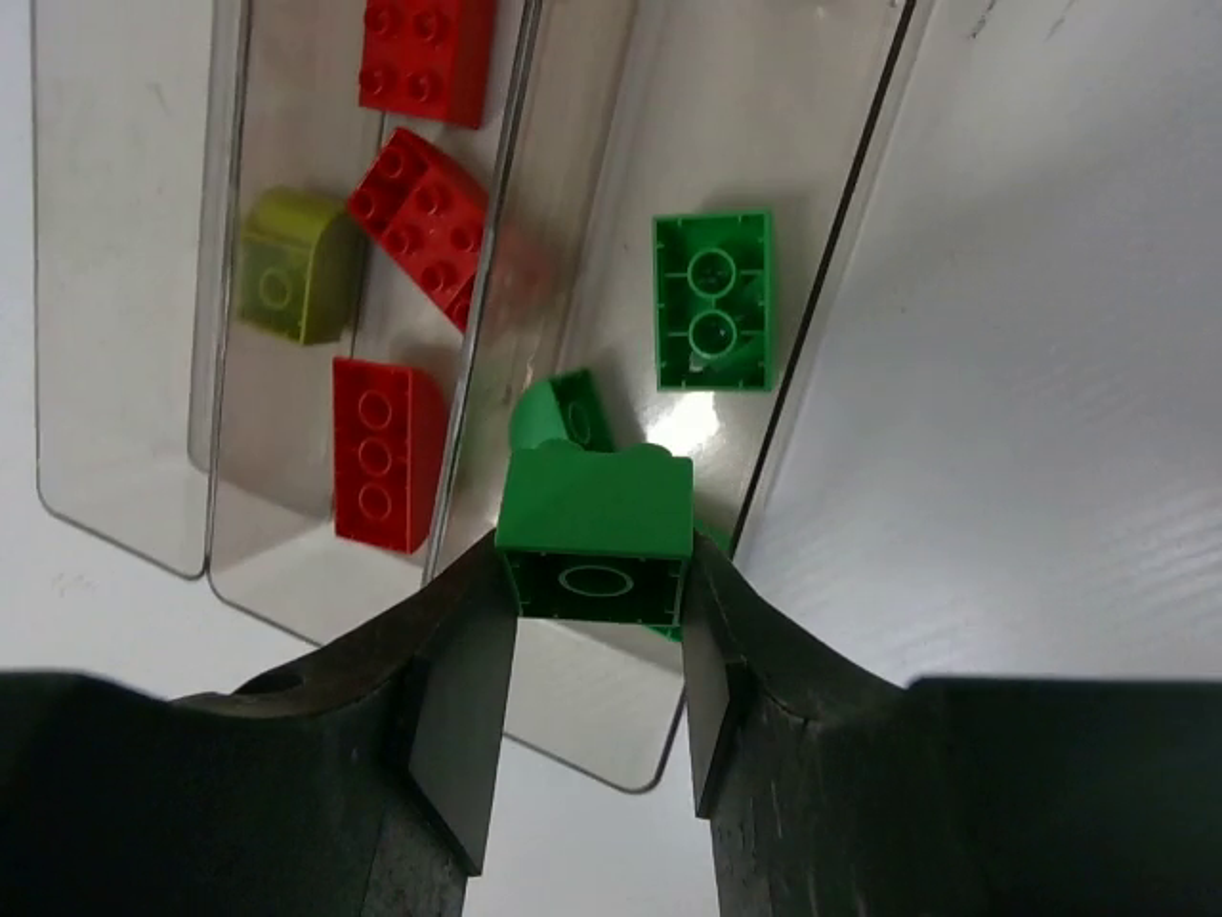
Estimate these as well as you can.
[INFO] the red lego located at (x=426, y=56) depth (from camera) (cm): 22
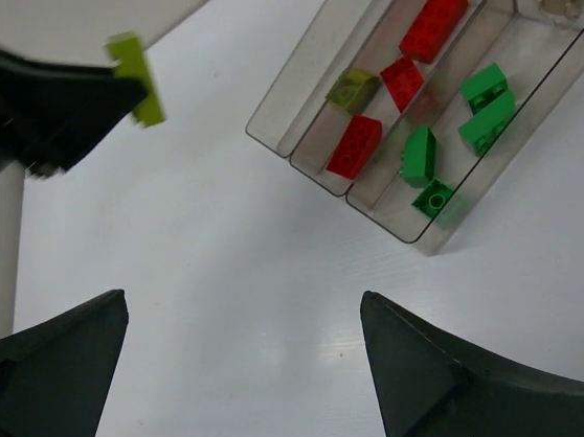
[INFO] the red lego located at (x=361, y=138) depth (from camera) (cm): 41
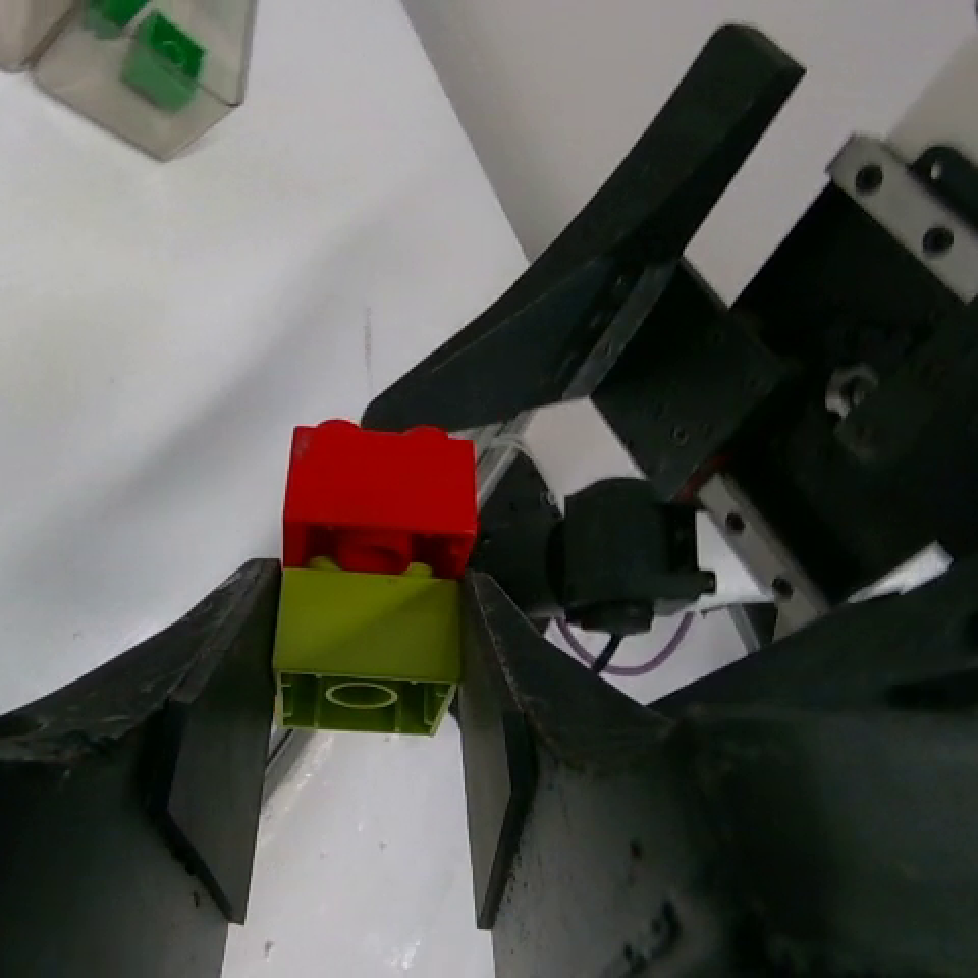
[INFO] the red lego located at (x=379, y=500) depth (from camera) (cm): 13
